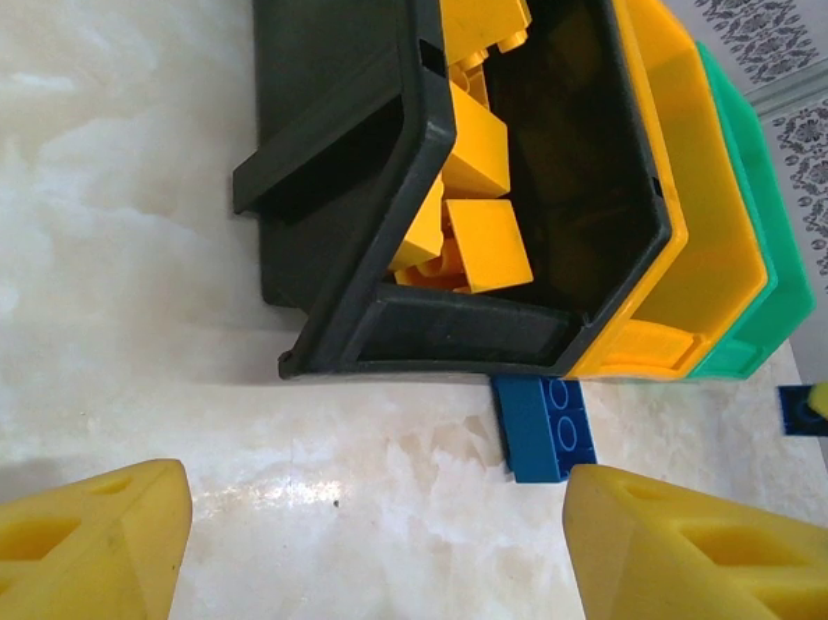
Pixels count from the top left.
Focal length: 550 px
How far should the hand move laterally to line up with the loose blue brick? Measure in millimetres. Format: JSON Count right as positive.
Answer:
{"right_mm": 63}
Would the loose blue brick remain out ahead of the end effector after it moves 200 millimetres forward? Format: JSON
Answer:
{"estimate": false}
